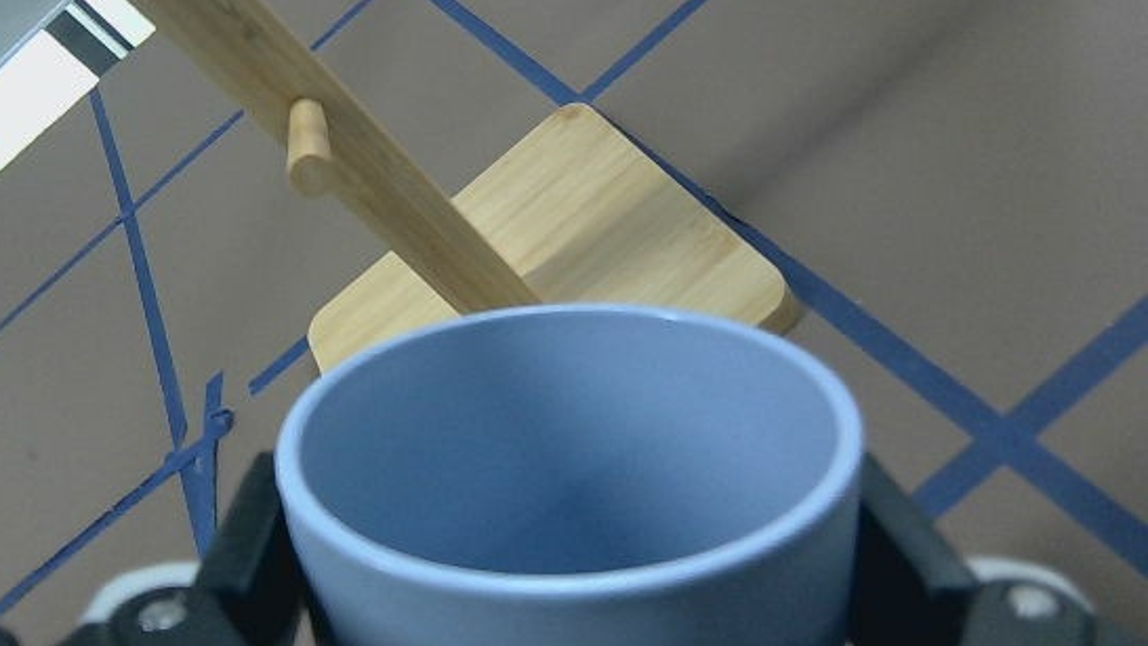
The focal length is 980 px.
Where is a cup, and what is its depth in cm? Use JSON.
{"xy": [575, 518], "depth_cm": 17.3}
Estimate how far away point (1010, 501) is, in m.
0.25
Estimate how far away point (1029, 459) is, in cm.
25.1
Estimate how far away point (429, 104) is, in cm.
51.2
